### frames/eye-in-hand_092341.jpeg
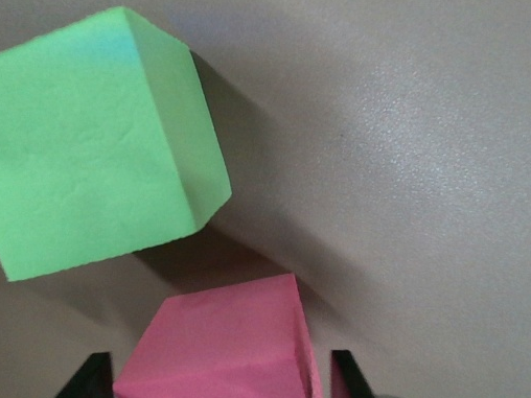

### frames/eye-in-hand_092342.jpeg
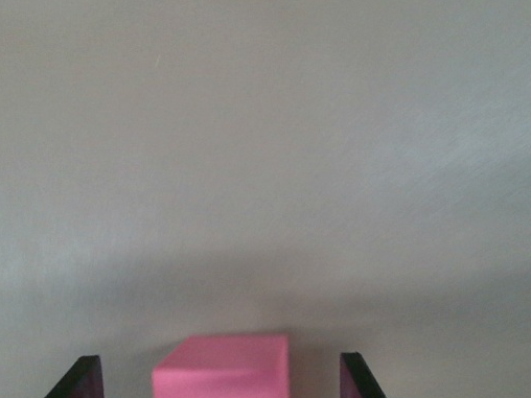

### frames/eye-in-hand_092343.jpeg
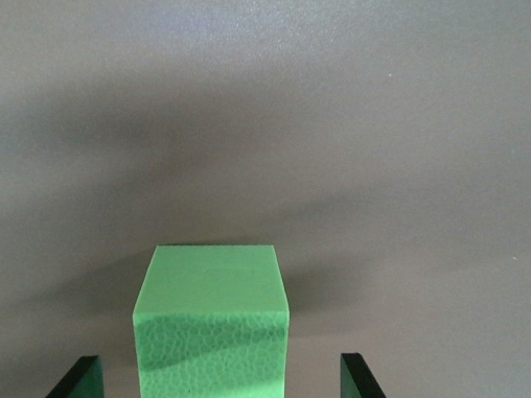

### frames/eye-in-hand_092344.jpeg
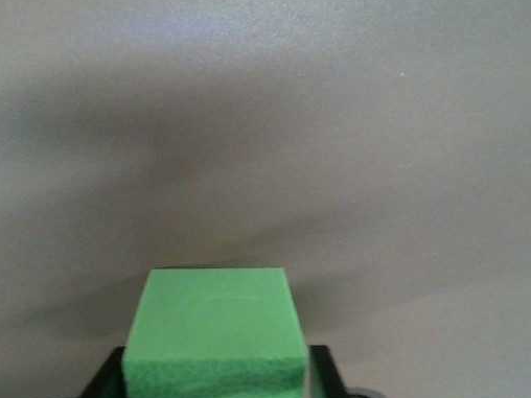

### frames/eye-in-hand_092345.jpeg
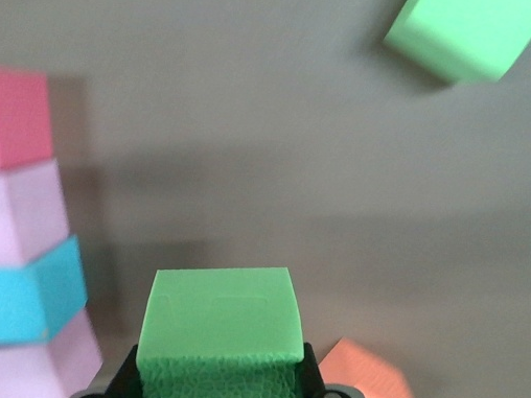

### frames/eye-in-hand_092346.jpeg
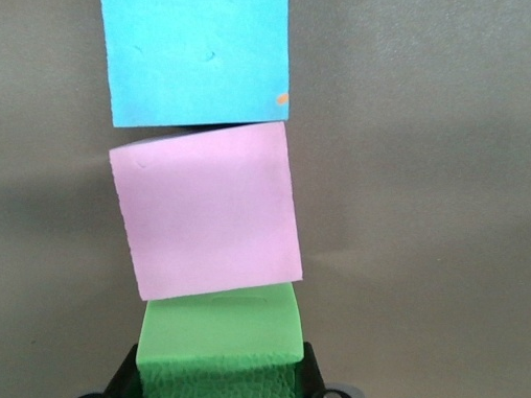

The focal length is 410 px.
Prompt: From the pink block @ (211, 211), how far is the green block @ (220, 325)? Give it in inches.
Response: 1.8 inches.

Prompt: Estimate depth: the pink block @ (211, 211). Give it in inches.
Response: 5.5 inches.

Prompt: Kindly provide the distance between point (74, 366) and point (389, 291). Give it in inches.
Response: 7.1 inches.

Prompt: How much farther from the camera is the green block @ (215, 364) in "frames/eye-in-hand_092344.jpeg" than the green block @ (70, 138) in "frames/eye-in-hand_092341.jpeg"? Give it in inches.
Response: 0.9 inches.

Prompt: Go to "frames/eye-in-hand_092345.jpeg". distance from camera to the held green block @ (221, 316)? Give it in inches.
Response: 6.1 inches.

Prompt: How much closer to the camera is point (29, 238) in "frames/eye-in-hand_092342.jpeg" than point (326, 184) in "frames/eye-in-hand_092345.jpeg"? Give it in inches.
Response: 1.6 inches.

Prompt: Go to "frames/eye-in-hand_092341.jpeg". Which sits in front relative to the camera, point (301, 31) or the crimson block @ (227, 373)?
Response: The crimson block @ (227, 373).

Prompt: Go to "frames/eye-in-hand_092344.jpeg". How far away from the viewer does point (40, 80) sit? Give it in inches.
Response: 5.8 inches.

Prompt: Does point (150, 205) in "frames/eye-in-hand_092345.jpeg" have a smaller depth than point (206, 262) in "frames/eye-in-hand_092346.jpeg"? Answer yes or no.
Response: No.

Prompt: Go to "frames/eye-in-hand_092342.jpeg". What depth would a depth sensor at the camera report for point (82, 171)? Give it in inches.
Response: 9.8 inches.

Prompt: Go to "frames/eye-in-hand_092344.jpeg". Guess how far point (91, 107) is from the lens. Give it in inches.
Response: 6.0 inches.

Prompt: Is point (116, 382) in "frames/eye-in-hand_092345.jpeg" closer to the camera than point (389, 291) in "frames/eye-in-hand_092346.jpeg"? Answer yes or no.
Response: Yes.

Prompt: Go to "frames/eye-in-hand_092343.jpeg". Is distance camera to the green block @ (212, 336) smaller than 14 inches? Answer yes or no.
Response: Yes.

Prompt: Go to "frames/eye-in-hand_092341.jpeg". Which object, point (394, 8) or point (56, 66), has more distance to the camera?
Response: Point (394, 8).

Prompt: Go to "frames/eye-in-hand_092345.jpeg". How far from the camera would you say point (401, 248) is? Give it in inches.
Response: 11.9 inches.

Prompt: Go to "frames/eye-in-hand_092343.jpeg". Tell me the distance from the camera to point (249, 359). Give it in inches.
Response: 6.4 inches.

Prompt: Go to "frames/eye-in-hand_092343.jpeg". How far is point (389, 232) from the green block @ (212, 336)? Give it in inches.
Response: 4.2 inches.

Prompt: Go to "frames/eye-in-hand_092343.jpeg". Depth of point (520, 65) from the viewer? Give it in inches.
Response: 7.5 inches.

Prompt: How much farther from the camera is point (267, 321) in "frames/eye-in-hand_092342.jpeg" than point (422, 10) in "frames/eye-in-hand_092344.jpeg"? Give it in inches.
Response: 3.1 inches.

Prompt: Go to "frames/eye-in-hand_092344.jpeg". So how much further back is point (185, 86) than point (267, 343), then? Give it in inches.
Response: 1.0 inches.

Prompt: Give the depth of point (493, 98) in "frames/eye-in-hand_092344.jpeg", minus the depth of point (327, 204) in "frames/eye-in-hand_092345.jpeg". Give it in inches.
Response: -5.0 inches.

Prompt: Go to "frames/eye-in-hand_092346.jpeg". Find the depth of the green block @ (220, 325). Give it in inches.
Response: 5.9 inches.

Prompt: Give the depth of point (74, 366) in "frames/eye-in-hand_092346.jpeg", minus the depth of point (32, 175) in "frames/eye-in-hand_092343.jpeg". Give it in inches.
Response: 1.5 inches.

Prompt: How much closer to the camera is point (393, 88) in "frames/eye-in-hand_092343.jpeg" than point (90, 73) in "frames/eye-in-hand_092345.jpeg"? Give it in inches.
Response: 3.6 inches.

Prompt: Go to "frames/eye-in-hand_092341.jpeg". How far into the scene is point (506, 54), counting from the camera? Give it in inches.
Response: 5.7 inches.

